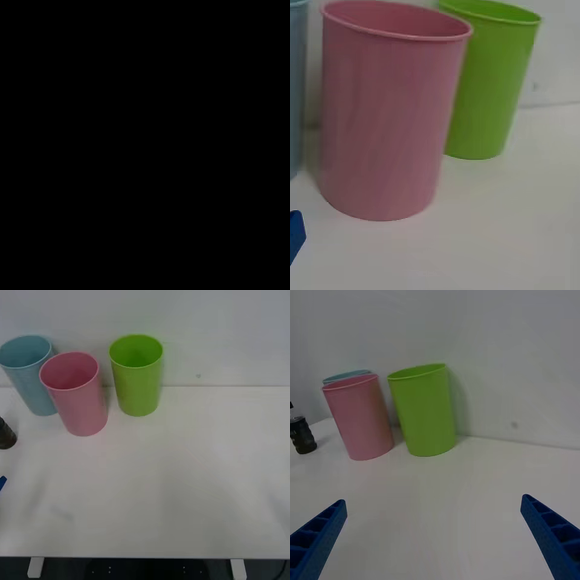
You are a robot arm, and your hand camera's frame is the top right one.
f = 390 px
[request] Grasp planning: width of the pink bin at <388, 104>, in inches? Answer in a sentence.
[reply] The physical width of the pink bin at <388, 104> comes out to 5.6 inches.
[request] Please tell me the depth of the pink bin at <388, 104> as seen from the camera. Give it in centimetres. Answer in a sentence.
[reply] The depth of the pink bin at <388, 104> is 38.2 centimetres.
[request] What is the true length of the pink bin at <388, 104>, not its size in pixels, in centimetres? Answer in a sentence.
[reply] The actual length of the pink bin at <388, 104> is close to 26.8 centimetres.
